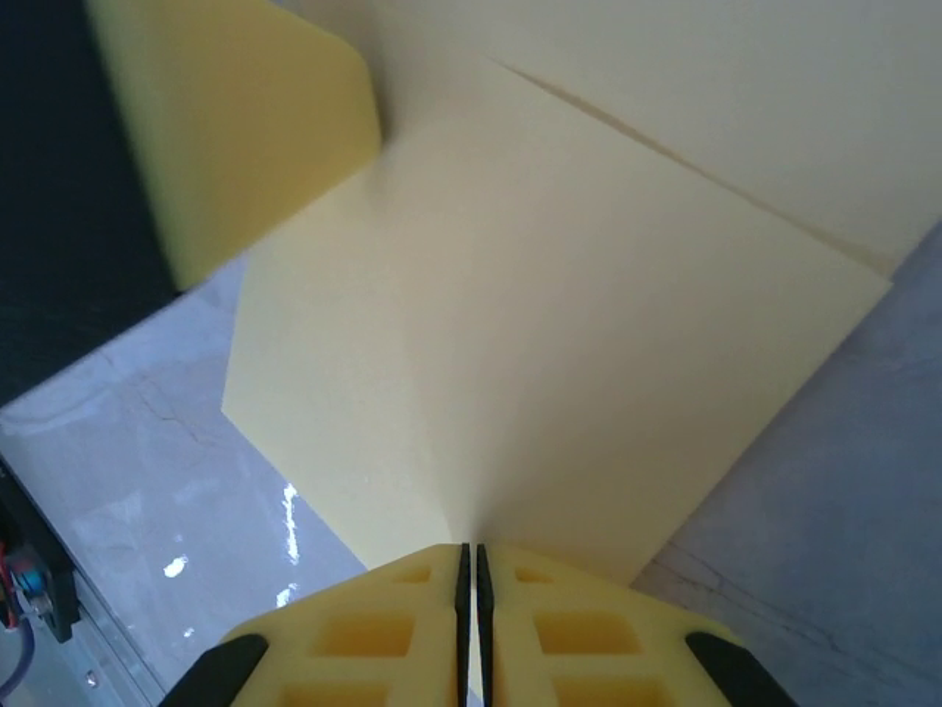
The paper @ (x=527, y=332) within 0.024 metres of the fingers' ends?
no
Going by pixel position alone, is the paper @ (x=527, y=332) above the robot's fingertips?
yes
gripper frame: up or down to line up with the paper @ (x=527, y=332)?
up
